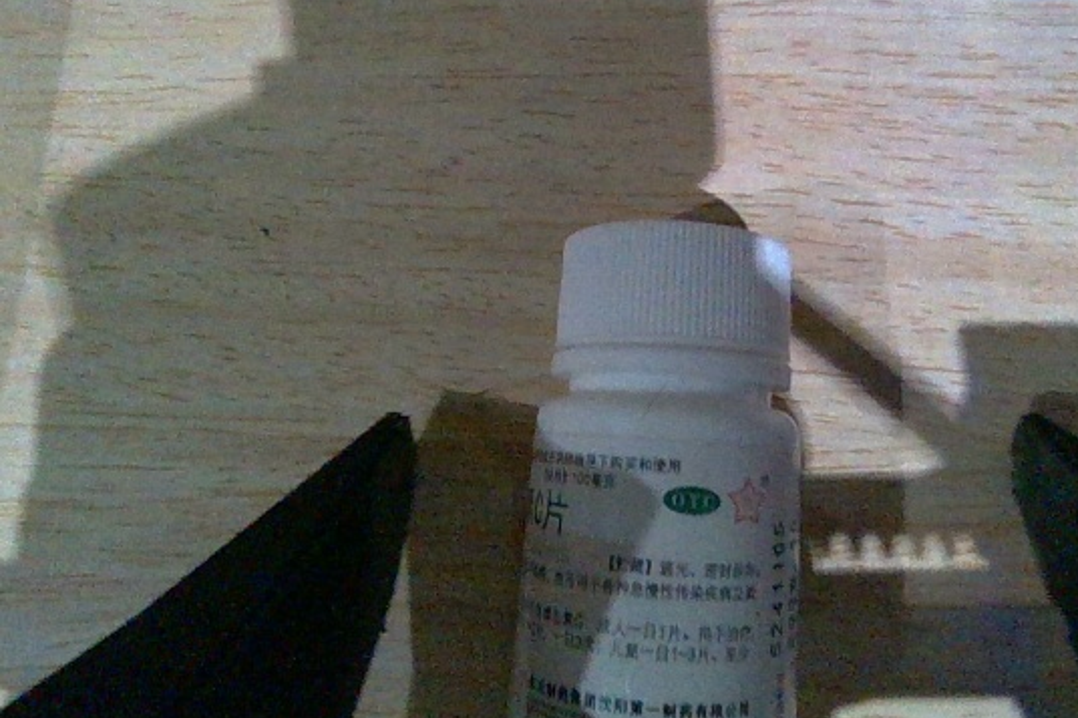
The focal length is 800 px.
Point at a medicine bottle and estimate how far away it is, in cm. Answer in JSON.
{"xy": [664, 477], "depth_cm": 7.6}
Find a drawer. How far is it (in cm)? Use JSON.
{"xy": [964, 75], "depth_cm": 11.0}
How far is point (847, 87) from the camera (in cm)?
11.0
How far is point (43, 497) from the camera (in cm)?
10.1
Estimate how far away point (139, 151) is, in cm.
11.1
